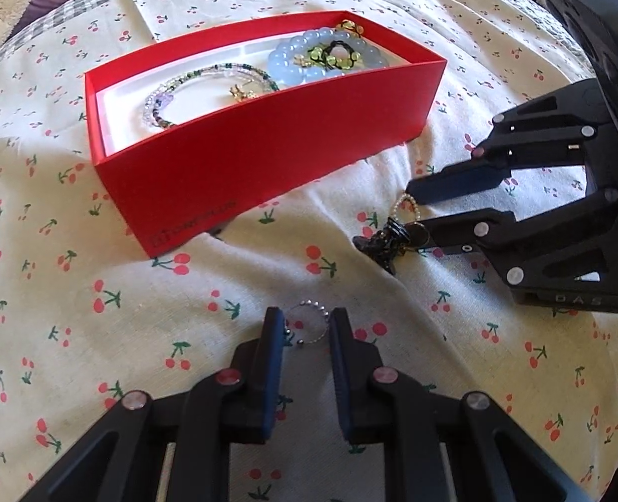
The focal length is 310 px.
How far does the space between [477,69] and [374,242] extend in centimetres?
24.9

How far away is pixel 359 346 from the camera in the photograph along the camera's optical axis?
0.10 metres

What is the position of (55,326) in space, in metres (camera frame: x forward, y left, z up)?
(0.103, 0.116, -0.036)

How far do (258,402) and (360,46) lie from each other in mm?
194

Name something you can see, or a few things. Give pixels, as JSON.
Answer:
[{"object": "silver ring", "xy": [313, 322]}]

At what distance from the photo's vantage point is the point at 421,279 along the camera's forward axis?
137 mm

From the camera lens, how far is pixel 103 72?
115 mm

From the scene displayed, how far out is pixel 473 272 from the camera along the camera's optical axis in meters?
0.14

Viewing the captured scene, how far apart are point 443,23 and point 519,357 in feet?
1.26

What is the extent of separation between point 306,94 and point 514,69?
32.3 cm

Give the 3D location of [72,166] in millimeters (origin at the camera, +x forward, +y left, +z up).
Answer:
(131, 133, 47)

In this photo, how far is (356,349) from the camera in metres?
0.09

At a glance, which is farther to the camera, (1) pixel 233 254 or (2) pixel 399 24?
(2) pixel 399 24

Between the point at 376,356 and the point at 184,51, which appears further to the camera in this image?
the point at 184,51

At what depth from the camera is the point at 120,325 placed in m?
0.11

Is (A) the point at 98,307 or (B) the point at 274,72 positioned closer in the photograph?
(A) the point at 98,307

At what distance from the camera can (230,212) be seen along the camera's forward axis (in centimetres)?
13.5

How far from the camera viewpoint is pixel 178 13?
9.02 inches
